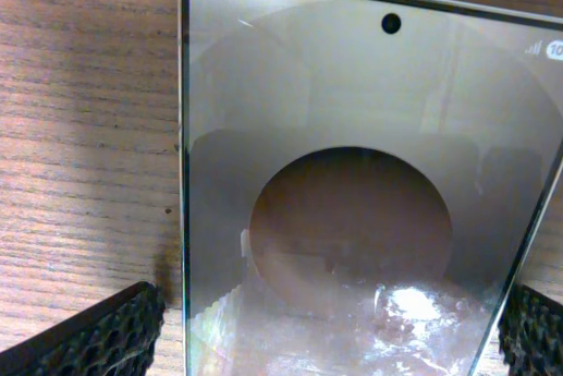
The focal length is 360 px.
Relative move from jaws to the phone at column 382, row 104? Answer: right by 0.4 inches, then up by 2.1 inches, then forward by 0.0 inches
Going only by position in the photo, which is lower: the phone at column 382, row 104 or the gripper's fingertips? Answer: the gripper's fingertips
